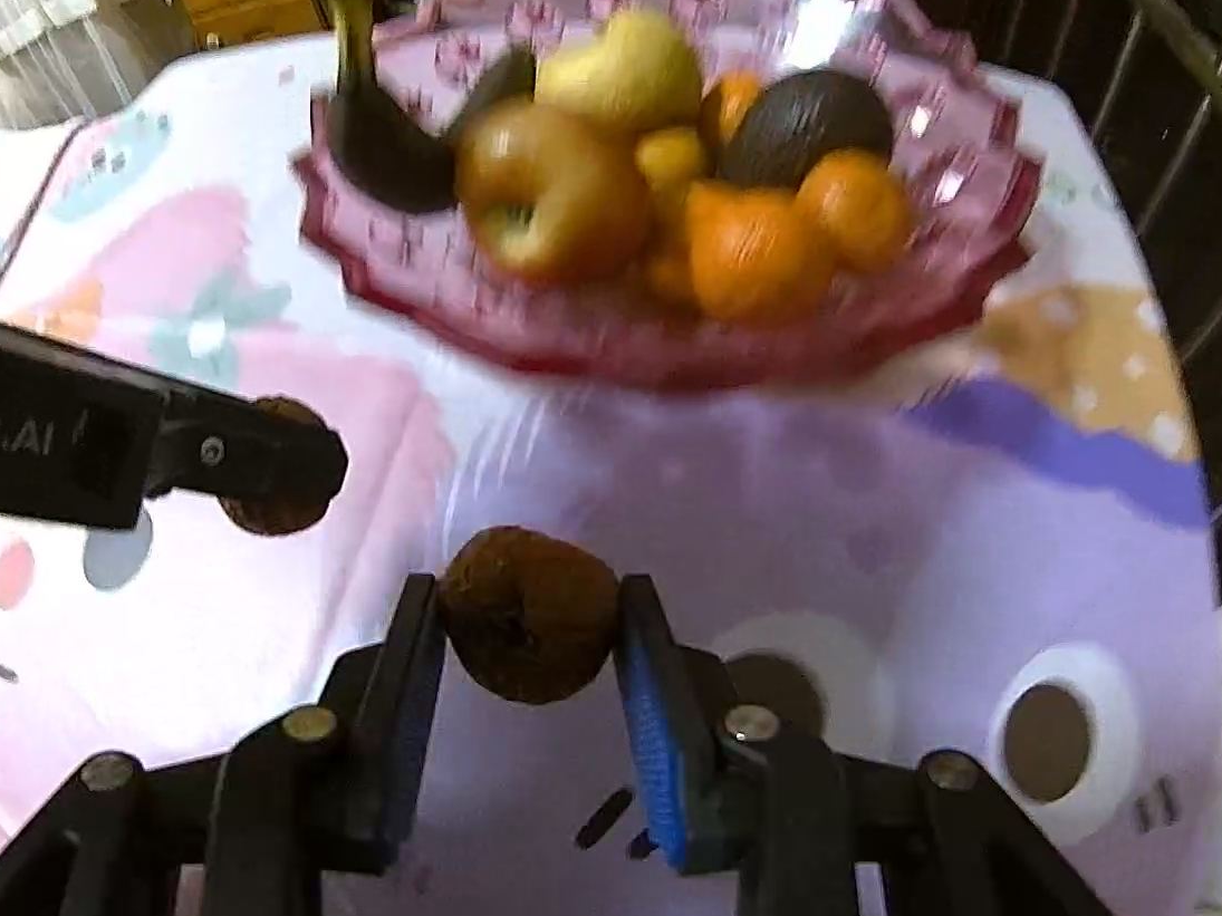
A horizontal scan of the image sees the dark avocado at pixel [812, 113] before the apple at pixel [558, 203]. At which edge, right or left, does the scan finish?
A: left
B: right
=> A
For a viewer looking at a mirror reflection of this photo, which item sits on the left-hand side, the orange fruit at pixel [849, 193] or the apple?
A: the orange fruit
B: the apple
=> A
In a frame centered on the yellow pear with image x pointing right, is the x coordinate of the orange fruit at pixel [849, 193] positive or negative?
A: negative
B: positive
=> B
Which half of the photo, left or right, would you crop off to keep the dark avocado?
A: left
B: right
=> A
